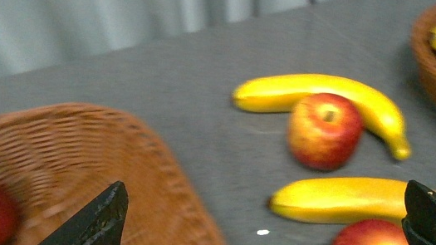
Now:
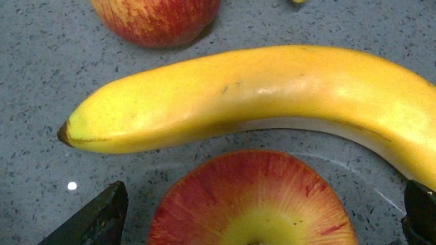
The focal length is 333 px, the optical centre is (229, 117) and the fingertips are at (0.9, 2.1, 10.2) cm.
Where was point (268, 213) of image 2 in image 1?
out of view
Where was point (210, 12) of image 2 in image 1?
[351, 156]
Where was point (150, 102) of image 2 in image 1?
[321, 193]
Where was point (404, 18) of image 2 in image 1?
out of view
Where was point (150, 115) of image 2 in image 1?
[320, 200]
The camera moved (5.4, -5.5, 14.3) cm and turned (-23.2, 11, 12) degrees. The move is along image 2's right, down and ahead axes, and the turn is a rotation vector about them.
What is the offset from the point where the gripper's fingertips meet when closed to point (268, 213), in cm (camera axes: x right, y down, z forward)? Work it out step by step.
In image 1: out of view, so can't triangulate
Estimated depth ≈ 9.4 cm
Right of the camera = (x - centre x) · depth / focal length = (268 - 229) · 9.4 / 333 = 1.1 cm
Down from the camera = (y - centre y) · depth / focal length = (213 - 117) · 9.4 / 333 = 2.7 cm
Offset = (right, down, depth) - fingertips = (1.1, 2.7, 9.4) - (0.9, 2.1, 10.2) = (0.2, 0.6, -0.8) cm
Between the fingers? yes
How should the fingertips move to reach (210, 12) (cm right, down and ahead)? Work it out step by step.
In image 1: (351, 156)
Lens distortion: small
Corrected for the turn = (351, 156) rotated by (23.2, -11, -12) degrees = (277, 0)
Parallax in x = 277 - 210 = 67 px
Pixels from centre = 277 - 229 = 48 px
Depth = (focal length · move right - pixels from centre · move ahead) / parallax = (333 · 5.4 - 48 · 14.3) / 67 = (1798.2 - 686.4) / 67 = 1111.8 / 67 = 16.6 cm
Right of the camera = (x - centre x) · depth / focal length = (210 - 229) · 16.6 / 333 = -0.9 cm
Down from the camera = (y - centre y) · depth / focal length = (12 - 117) · 16.6 / 333 = -5.2 cm
Offset = (right, down, depth) - fingertips = (-0.9, -5.2, 16.6) - (0.9, 2.1, 10.2) = (-1.8, -7.3, 6.4) cm
Between the fingers? no
